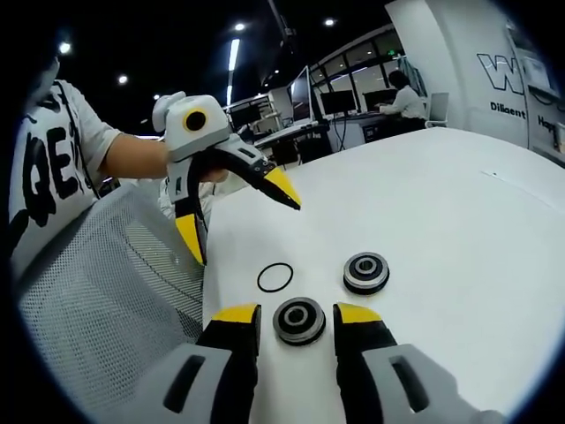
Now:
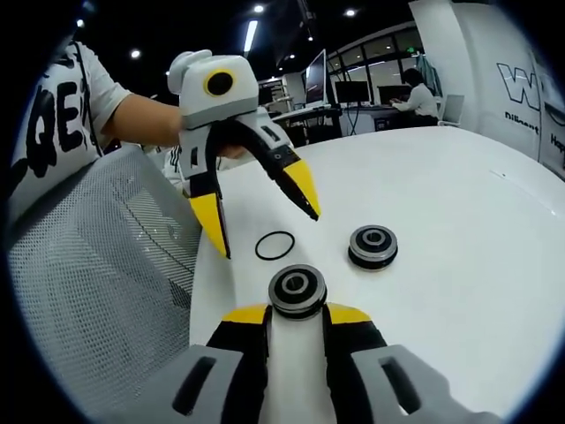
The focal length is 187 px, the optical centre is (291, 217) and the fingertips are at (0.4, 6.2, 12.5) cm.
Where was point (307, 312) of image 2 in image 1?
[309, 339]
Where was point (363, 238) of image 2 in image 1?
[356, 268]
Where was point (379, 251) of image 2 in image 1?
[371, 278]
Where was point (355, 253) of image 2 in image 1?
[349, 282]
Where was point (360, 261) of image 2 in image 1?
[355, 289]
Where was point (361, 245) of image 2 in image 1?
[354, 274]
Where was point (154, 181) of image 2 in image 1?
[152, 218]
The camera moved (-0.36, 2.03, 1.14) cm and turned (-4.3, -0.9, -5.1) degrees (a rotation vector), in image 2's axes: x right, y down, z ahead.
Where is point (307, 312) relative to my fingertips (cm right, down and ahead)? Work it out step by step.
In image 1: (309, 339)
Lens distortion: too large to triangulate
Estimated depth ≈ 11.4 cm
Right of the camera ≈ 1.1 cm
Down from the camera ≈ 6.4 cm
Offset = (right, down, depth) - fingertips = (1.1, 6.4, 11.4) - (0.4, 6.2, 12.5) = (0.7, 0.2, -1.1) cm
Between the fingers? yes
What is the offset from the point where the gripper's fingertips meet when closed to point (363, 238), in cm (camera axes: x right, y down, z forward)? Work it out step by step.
In image 1: (356, 268)
Lens distortion: too large to triangulate
Estimated depth ≈ 14.8 cm
Right of the camera ≈ 6.0 cm
Down from the camera ≈ 1.8 cm
Offset = (right, down, depth) - fingertips = (6.0, 1.8, 14.8) - (0.4, 6.2, 12.5) = (5.6, -4.4, 2.3) cm
Between the fingers? no
